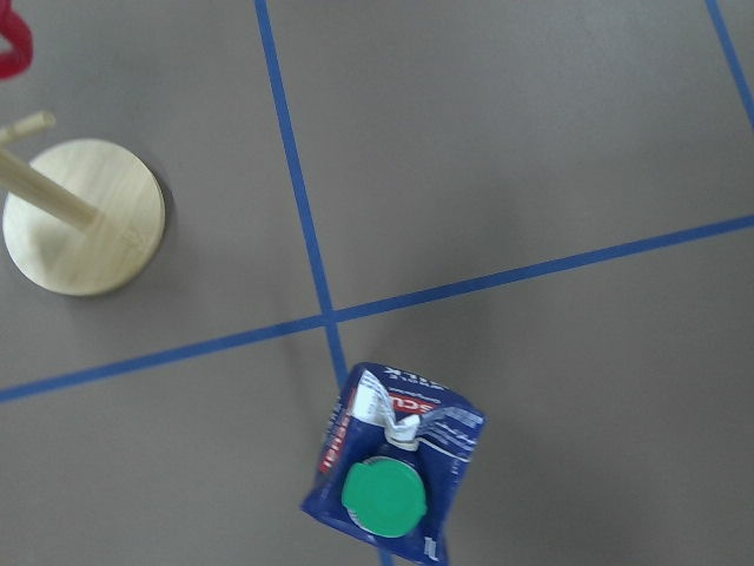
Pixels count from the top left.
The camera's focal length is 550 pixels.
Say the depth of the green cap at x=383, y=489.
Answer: 0.229 metres from the camera.
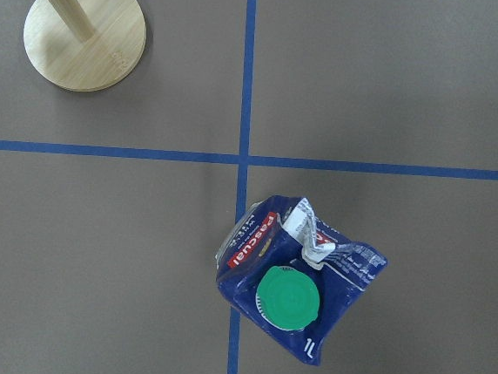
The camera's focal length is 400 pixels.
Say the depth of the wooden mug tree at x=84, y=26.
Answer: 0.395 metres from the camera.
